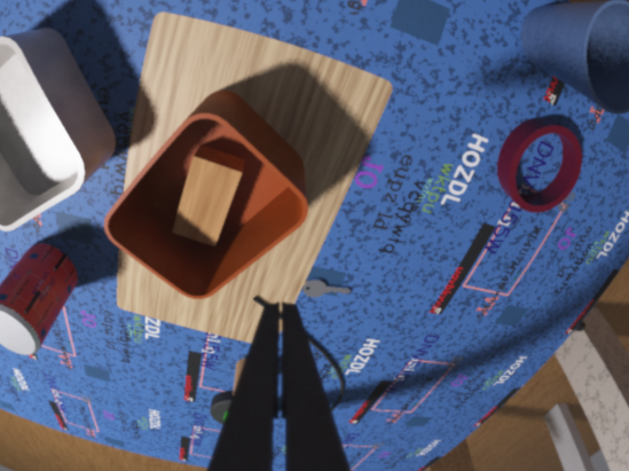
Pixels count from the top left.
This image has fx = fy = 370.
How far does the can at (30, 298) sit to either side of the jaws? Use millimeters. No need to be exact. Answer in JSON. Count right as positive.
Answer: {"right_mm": -247}
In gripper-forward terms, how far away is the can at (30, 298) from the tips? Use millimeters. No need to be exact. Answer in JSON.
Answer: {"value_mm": 120}
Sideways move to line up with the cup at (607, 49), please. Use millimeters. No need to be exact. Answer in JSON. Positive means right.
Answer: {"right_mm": 265}
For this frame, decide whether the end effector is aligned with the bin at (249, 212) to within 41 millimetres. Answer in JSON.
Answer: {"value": false}
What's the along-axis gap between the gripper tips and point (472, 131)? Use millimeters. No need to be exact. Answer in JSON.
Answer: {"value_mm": 201}
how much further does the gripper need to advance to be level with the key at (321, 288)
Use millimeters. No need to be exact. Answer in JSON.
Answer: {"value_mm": 195}
